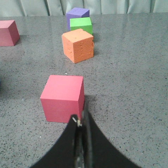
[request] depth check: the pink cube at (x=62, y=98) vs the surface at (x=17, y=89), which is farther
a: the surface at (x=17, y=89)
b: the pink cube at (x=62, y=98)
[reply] a: the surface at (x=17, y=89)
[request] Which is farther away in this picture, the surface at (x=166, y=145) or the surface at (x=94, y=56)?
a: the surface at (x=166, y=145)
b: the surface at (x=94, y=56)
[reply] b: the surface at (x=94, y=56)
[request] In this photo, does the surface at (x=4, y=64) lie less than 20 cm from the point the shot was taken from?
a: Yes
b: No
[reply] b: No
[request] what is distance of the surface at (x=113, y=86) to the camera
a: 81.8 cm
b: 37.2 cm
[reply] b: 37.2 cm
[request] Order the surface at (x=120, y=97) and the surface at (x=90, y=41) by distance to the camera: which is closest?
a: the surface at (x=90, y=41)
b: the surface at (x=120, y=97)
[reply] b: the surface at (x=120, y=97)
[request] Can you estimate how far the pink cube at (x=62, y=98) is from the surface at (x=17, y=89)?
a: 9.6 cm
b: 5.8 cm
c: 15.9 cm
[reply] c: 15.9 cm
